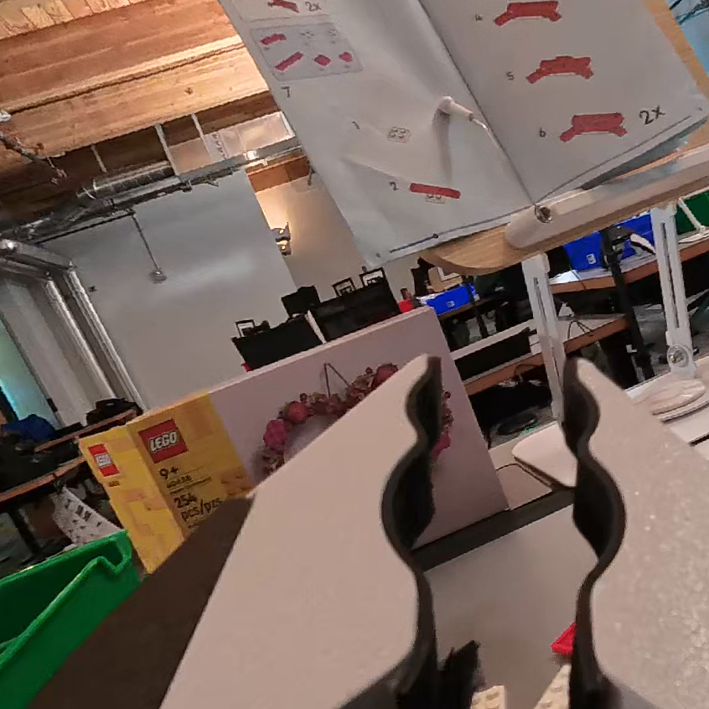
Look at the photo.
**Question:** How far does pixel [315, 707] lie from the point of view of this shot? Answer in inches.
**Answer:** 2.6 inches

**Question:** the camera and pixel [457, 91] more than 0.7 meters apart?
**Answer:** no

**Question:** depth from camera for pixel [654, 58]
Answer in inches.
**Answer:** 16.5 inches

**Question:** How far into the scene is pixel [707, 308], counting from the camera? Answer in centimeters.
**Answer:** 448.0 centimeters

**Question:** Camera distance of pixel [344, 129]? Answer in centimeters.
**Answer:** 39.8 centimeters

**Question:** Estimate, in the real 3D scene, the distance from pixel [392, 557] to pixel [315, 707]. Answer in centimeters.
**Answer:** 2.2 centimeters

